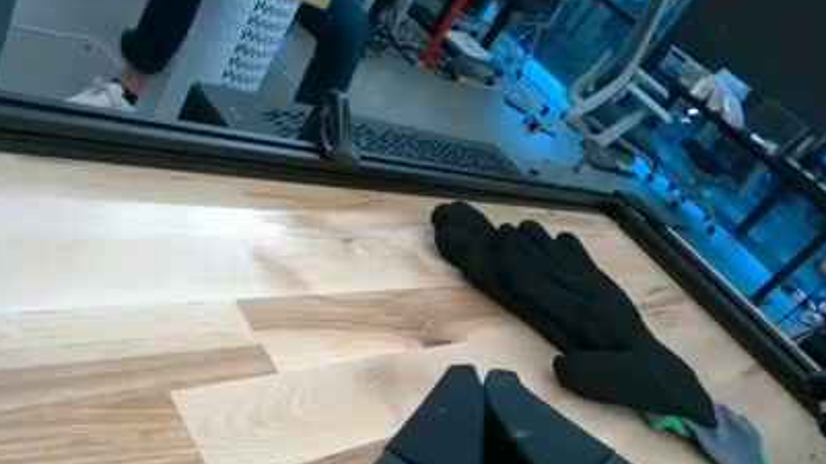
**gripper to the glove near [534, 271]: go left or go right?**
Right

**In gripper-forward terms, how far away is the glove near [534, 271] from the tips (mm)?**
350 mm

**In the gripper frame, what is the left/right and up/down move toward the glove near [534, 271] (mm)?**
Right 67 mm, then down 96 mm

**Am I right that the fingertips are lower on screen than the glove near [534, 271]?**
Yes

